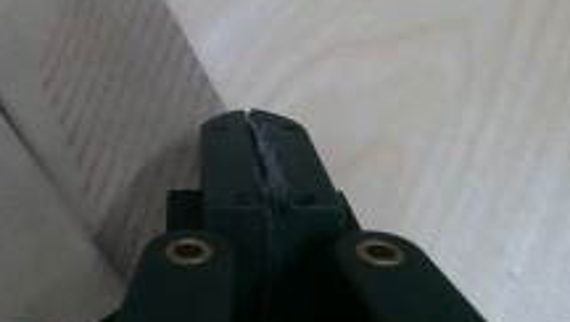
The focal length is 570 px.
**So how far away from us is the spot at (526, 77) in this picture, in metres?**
0.141 metres

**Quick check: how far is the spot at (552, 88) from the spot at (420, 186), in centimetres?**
4.2 centimetres

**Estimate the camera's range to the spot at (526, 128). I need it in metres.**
0.137 metres

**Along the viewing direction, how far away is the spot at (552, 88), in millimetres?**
142 millimetres

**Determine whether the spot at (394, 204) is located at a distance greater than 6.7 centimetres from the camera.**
yes

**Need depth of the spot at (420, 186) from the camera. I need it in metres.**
0.127 metres

